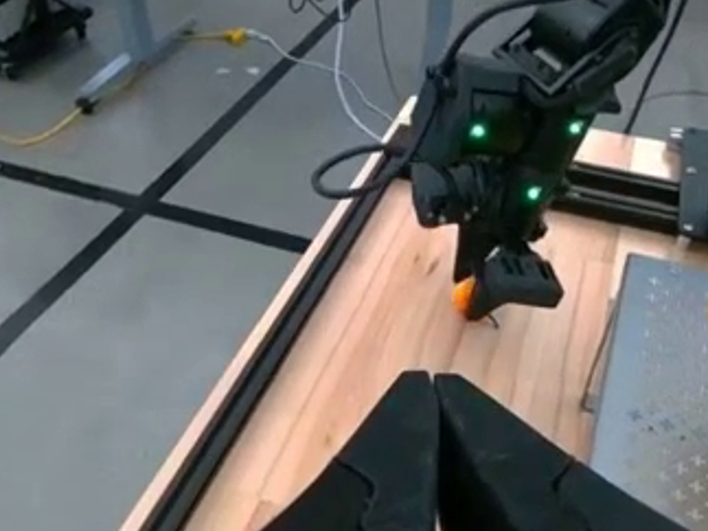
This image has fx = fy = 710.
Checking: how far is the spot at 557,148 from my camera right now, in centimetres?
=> It's 51.9 cm away.
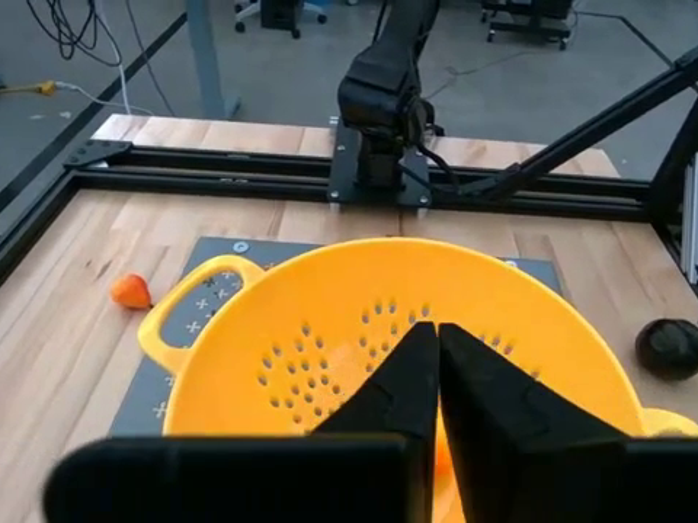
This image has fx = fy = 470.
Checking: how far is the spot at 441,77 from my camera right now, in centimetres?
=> It's 288.9 cm away.
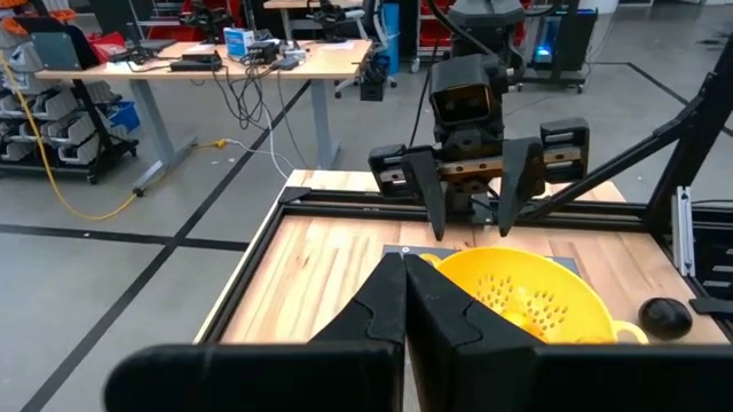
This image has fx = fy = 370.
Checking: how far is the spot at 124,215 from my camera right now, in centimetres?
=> It's 225.5 cm away.
